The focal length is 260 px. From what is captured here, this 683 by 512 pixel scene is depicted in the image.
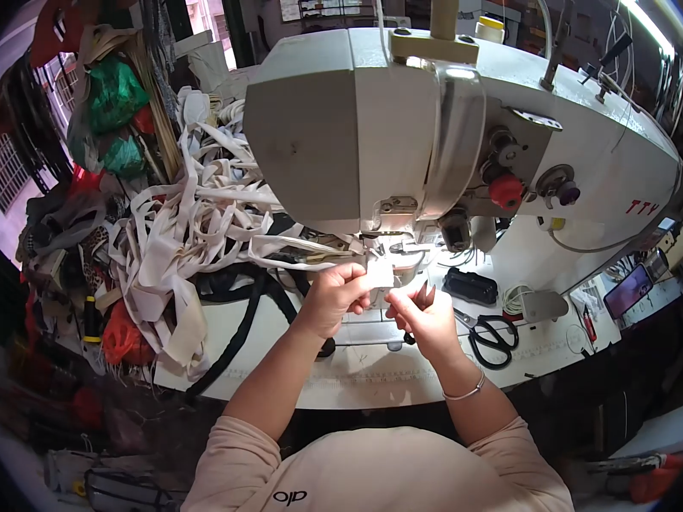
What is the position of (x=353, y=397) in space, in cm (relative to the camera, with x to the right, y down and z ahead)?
(1.9, 23.5, 39.1)

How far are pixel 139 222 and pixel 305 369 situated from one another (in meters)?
0.511

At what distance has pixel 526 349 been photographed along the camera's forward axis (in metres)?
0.399

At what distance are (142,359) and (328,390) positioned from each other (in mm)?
443

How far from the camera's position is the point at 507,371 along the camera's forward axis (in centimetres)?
38.4

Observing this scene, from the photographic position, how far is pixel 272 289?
0.518m

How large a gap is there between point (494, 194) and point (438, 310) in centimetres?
18.4

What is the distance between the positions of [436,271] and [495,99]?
418mm

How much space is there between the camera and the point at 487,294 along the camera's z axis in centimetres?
45.7

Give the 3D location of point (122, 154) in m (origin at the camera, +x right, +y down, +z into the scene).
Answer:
(-0.551, -0.250, 0.449)

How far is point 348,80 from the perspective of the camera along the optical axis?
10.8 cm

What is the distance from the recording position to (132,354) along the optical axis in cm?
43.1

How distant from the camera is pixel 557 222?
259mm

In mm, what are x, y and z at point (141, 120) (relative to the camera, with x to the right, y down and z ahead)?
(-512, -340, 456)

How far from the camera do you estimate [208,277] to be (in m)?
0.516

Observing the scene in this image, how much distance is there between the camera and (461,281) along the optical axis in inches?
18.80

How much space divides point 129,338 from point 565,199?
735 mm
